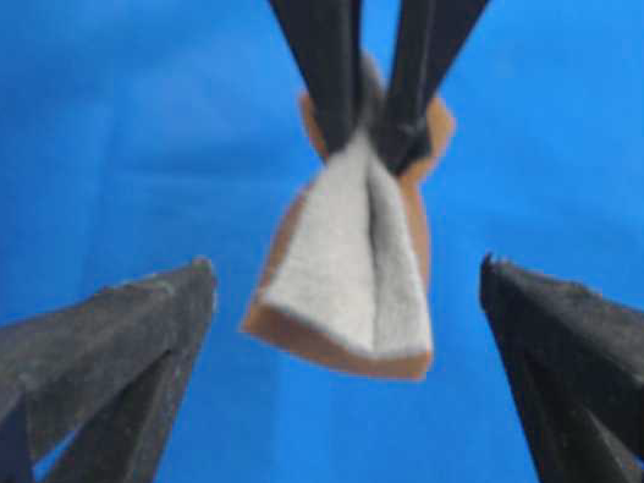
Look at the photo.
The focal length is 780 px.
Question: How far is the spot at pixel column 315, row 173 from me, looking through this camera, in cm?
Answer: It's about 35.7 centimeters away.

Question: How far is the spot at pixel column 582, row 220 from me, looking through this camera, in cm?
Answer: It's about 33.2 centimeters away.

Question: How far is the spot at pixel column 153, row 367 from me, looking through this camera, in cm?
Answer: It's about 14.2 centimeters away.

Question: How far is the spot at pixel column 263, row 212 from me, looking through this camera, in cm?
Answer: It's about 35.2 centimeters away.

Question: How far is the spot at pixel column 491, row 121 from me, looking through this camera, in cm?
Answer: It's about 35.5 centimeters away.

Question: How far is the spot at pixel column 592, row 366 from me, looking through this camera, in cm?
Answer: It's about 10.4 centimeters away.

